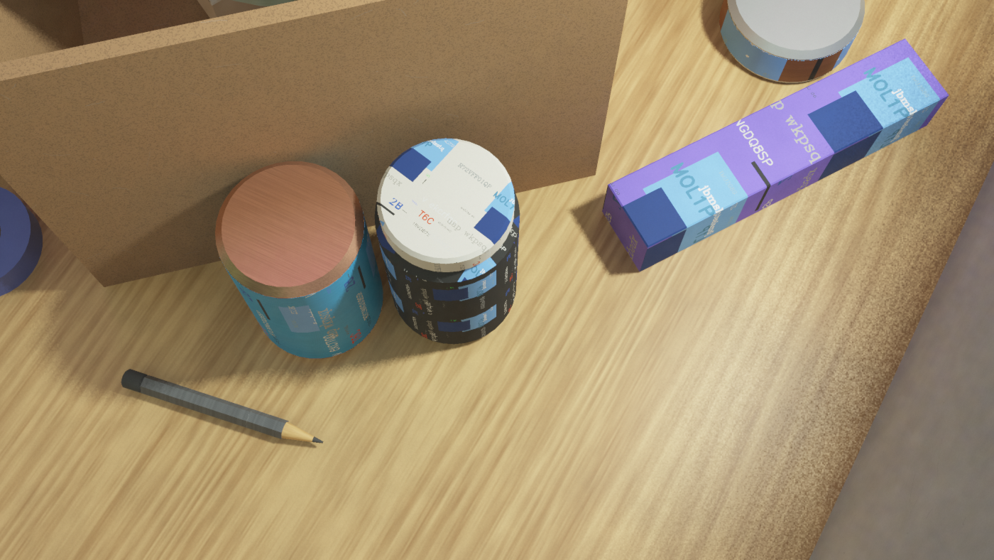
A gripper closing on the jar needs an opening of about 7 centimetres.
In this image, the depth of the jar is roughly 54 centimetres.
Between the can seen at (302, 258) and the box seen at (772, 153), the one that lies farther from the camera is the box.
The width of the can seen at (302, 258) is 7 centimetres.
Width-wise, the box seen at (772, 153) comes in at 5 centimetres.
